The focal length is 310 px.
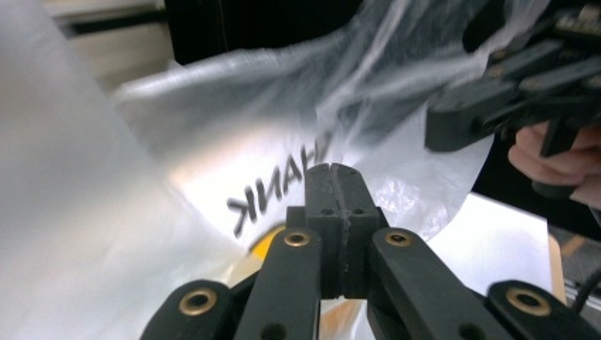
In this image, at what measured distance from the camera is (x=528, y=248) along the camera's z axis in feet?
1.413

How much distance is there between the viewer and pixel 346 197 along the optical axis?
90mm

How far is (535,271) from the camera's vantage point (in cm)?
40.1

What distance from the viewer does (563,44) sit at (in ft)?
0.504

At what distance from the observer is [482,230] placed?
0.450 meters

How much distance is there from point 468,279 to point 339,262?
37.4cm

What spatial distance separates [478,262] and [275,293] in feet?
1.414

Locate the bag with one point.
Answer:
[279, 189]

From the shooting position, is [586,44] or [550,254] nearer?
[586,44]

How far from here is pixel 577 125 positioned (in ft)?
0.474

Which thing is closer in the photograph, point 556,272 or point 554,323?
point 554,323

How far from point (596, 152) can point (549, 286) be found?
0.296m

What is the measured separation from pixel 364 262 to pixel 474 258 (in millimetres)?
400

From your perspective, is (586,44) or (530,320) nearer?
(530,320)

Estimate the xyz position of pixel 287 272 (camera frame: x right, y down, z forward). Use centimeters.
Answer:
(-0.3, 2.0, 6.1)

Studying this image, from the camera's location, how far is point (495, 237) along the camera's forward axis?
0.441 metres

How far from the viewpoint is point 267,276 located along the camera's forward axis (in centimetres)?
6.0

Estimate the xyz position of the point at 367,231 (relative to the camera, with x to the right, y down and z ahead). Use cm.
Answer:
(1.8, 1.6, 8.1)
